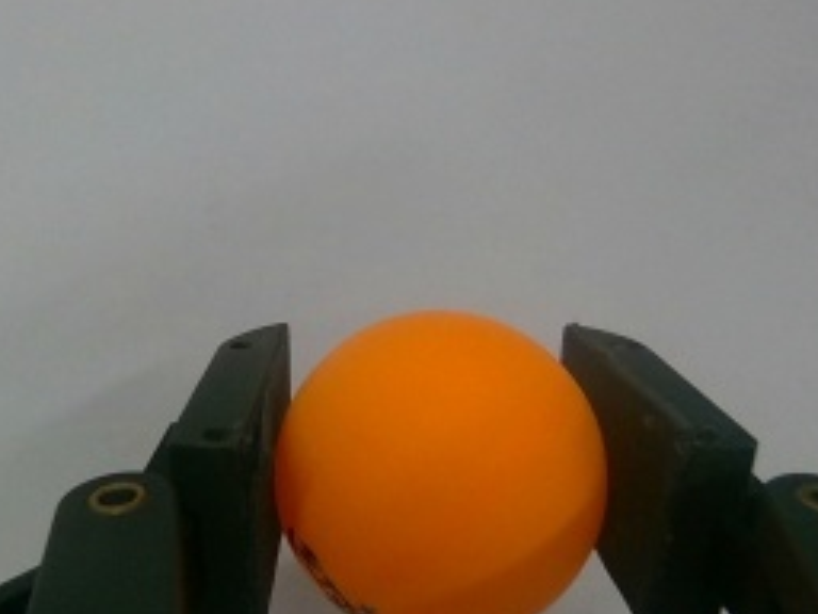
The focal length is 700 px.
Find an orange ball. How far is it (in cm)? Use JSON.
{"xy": [442, 449], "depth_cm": 7.9}
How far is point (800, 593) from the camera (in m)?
0.063
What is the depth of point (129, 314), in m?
0.148
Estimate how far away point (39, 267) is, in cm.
15.3
